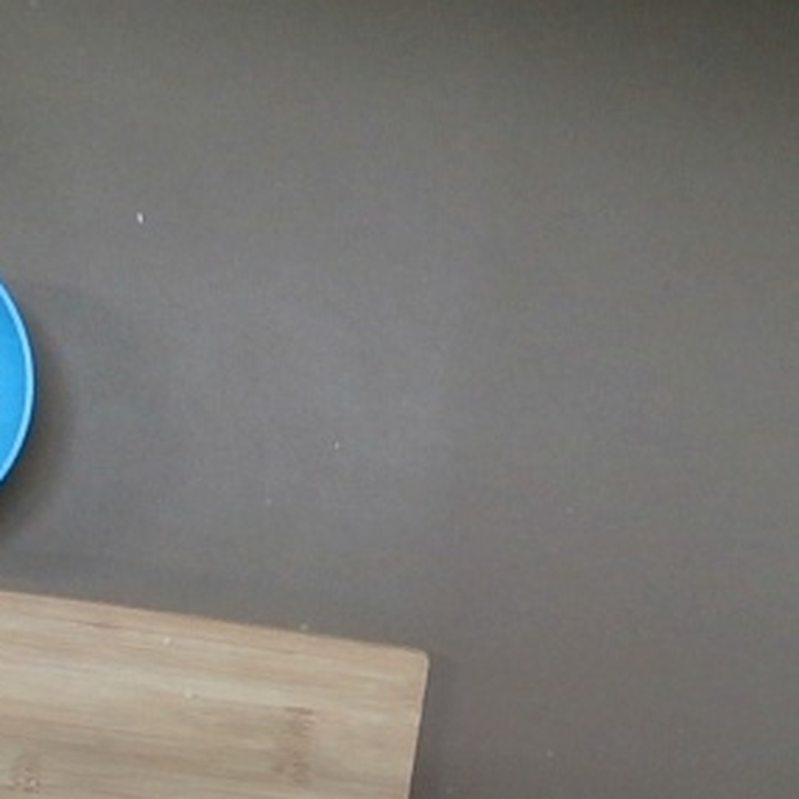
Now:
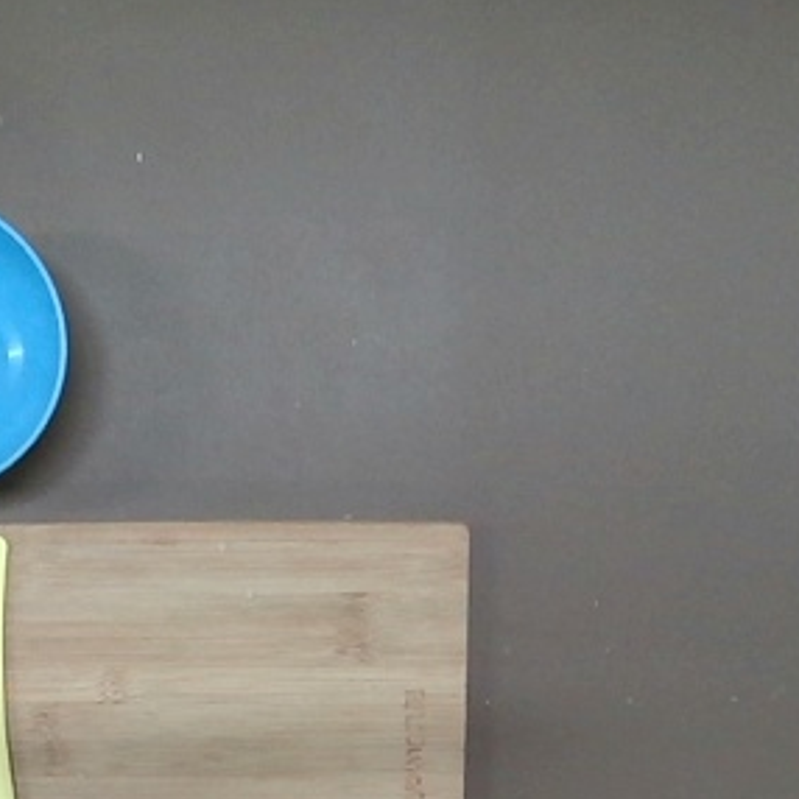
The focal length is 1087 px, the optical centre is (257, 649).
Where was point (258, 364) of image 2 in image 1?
[232, 453]
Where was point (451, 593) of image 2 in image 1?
[401, 723]
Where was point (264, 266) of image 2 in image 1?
[253, 352]
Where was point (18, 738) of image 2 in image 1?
out of view
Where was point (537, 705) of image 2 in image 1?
out of view
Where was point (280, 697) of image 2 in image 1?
out of view
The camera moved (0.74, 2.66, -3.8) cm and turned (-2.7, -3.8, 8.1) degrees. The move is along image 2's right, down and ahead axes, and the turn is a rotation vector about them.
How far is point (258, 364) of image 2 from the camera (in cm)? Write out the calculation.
In image 1: (232, 453)
Lens distortion: small
Corrected for the turn = (232, 453) rotated by (2.7, 3.8, -8.1) degrees = (273, 400)
Parallax in y = 400 - 364 = 36 px
Pixels from centre = 400 - 649 = -249 px
Depth = (focal length · move down - pixels from centre · move ahead) / parallax = (1087 · 2.66 - (-249) · (-3.8)) / 36 = (2891.42 - 946.2) / 36 = 1945.22 / 36 = 54.0 cm
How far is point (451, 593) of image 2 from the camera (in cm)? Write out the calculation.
In image 1: (401, 723)
Lens distortion: small
Corrected for the turn = (401, 723) rotated by (2.7, 3.8, -8.1) degrees = (480, 646)
Parallax in y = 646 - 593 = 53 px
Pixels from centre = 646 - 649 = -3 px
Depth = (focal length · move down - pixels from centre · move ahead) / parallax = (1087 · 2.66 - (-3) · (-3.8)) / 53 = (2891.42 - 11.4) / 53 = 2880.02 / 53 = 54.3 cm
